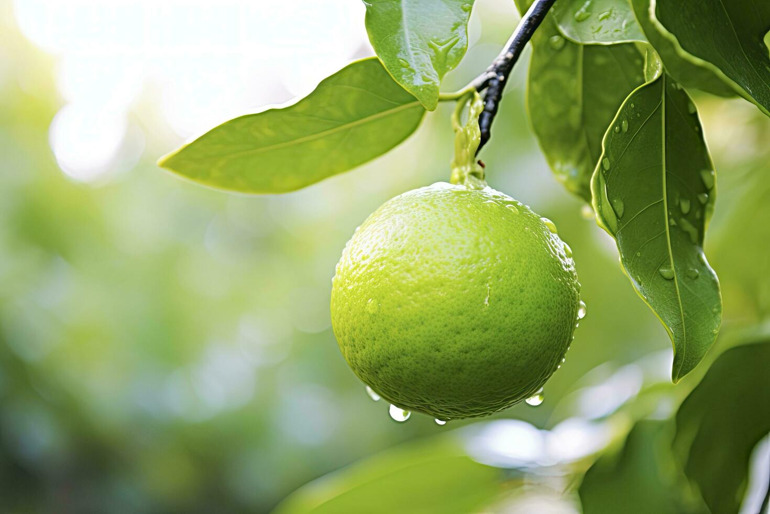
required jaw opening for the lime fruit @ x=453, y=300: 53 mm
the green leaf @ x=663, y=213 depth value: 227 mm
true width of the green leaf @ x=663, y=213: 25 mm
